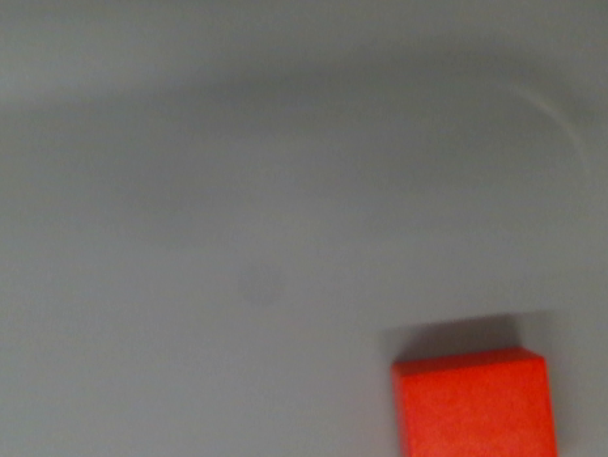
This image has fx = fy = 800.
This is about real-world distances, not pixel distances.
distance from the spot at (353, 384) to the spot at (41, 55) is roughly 145 mm
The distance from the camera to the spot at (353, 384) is 260 mm.
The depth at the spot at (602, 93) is 262 mm.
